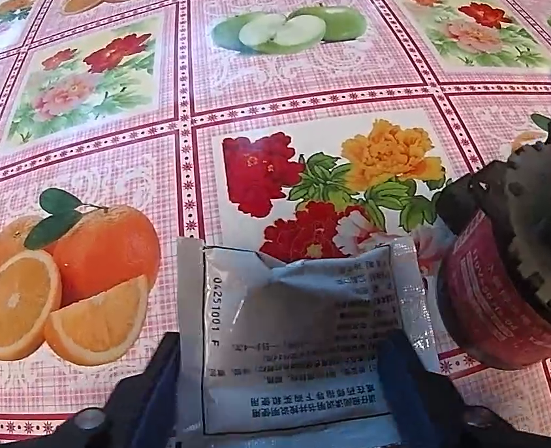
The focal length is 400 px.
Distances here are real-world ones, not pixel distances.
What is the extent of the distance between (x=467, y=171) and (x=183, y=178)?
12.7 centimetres

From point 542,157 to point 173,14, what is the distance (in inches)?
9.61

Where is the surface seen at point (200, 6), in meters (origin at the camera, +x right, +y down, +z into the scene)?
(-0.052, -0.151, 0.247)

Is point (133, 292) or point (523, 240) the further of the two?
point (133, 292)

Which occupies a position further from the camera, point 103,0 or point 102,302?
point 103,0

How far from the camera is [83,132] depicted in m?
0.191

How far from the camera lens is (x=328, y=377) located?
4.71 inches

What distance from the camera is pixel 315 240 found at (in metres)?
0.154

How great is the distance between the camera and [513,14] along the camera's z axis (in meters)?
0.232

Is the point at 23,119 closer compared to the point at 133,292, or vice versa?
the point at 133,292

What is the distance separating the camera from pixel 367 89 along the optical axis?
0.194 m

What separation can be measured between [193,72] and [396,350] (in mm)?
177

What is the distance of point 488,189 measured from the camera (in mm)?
99

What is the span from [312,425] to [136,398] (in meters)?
0.056

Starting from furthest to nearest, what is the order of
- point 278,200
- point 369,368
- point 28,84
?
point 28,84 > point 278,200 > point 369,368

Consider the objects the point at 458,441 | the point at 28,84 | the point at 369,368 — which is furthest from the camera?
the point at 28,84

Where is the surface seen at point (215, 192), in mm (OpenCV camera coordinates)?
(-25, -13, 168)

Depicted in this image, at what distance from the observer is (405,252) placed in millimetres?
143

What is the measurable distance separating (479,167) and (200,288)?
133mm

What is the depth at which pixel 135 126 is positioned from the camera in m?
0.190

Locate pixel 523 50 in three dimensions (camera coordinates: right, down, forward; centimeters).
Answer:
(16.0, -11.4, 20.9)

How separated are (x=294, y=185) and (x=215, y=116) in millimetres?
57

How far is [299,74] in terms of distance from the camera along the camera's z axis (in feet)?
0.665
